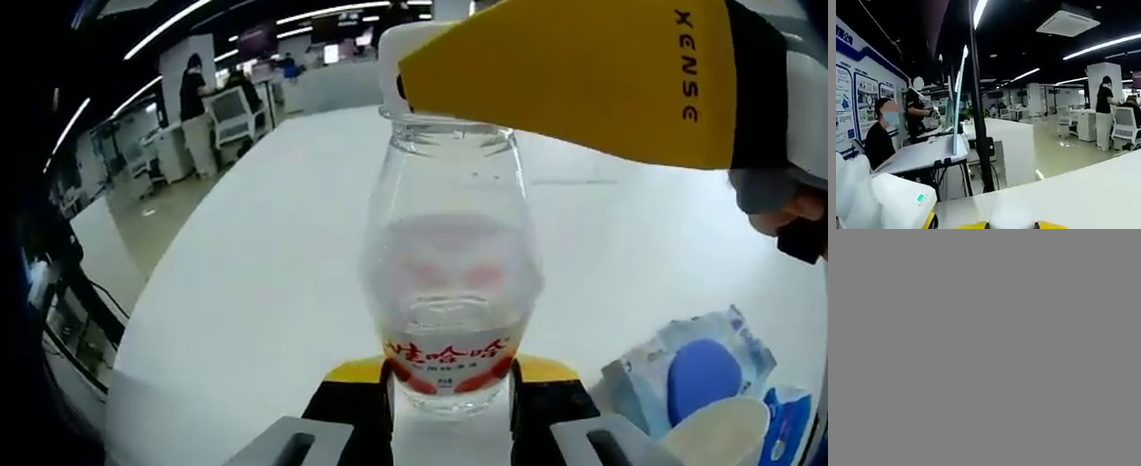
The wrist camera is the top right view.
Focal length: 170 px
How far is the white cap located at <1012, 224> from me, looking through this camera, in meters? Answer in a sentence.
The depth of the white cap located at <1012, 224> is 0.09 m.
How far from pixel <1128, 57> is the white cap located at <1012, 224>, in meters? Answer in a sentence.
The distance from the white cap located at <1012, 224> to pixel <1128, 57> is 5.82 m.
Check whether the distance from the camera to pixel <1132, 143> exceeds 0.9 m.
yes
